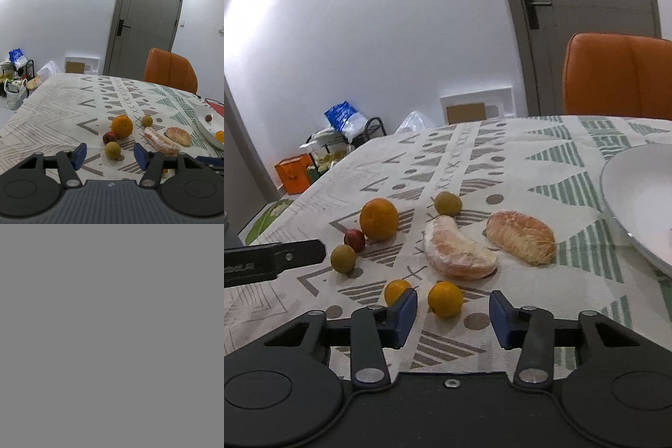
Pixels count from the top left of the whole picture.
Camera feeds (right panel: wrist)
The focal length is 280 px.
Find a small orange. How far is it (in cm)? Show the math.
Position in the image: (445, 299)
Edges: (431, 289), (460, 312)
Size in pixels = sqrt((460 - 431)^2 + (312 - 289)^2) = 37 px
True size ≈ 2.7 cm
Distance = focal length * true size / size in pixels = 280 * 2.7 / 37 = 20.4 cm
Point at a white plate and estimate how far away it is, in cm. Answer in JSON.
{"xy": [639, 191], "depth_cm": 23.2}
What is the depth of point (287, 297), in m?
0.244
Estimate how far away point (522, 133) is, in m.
0.407
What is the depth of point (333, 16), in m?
1.367
